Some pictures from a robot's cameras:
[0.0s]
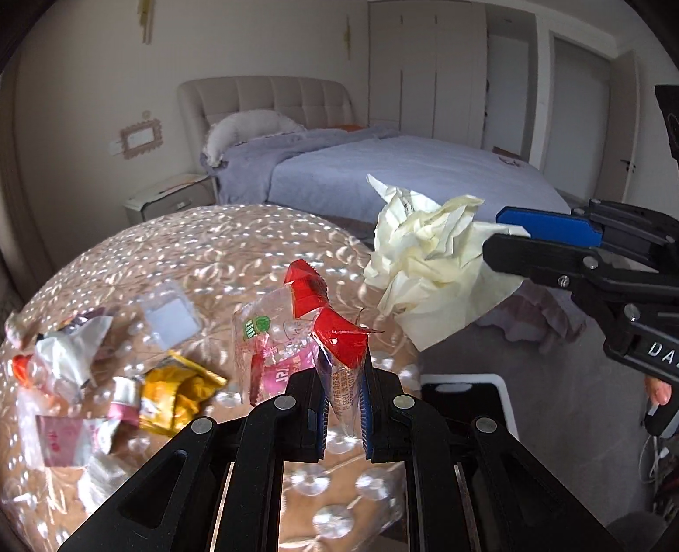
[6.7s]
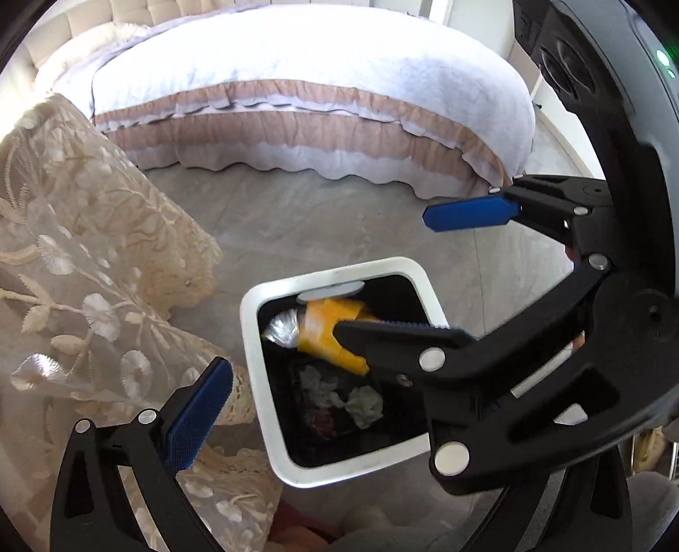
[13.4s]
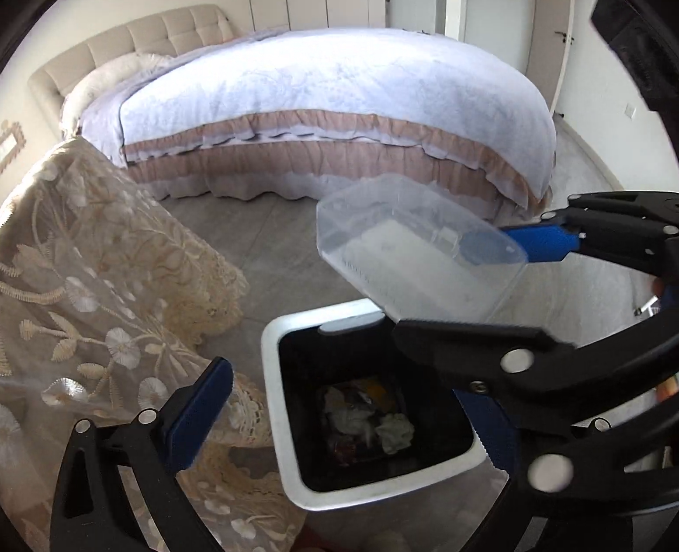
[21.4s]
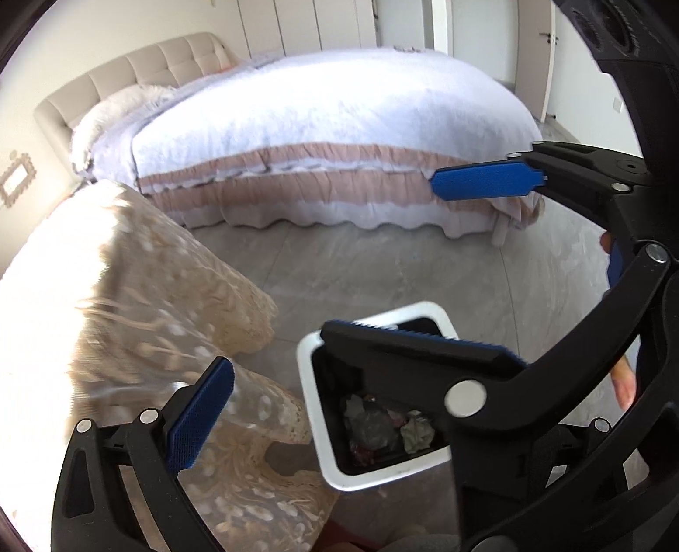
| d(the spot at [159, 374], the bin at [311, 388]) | 21.5 cm. |
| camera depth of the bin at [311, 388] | 29.9 cm. |
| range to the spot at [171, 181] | 82.4 cm. |
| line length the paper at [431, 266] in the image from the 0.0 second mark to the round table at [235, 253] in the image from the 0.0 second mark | 33.9 cm. |
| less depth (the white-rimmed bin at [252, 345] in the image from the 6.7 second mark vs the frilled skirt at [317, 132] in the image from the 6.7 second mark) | The white-rimmed bin. |
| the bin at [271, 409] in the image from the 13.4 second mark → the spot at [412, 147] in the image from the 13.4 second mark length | 60.4 cm. |
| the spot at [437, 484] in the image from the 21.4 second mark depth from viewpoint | 40.5 cm. |
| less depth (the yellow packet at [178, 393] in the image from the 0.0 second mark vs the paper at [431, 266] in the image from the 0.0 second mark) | The paper. |
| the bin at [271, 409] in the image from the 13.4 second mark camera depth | 22.7 cm. |
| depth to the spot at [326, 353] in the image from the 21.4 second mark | 36.3 cm. |
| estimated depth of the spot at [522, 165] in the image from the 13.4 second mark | 46.5 cm. |
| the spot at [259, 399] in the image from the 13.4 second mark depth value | 24.2 cm. |
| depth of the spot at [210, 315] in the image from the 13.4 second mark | 29.0 cm. |
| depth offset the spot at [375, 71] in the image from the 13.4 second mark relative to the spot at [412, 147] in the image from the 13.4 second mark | -12.9 cm. |
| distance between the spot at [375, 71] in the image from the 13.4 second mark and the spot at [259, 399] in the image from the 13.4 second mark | 61.4 cm. |
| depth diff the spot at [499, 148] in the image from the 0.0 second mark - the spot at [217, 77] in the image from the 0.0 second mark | 162.2 cm. |
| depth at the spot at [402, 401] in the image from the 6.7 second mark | 42.4 cm. |
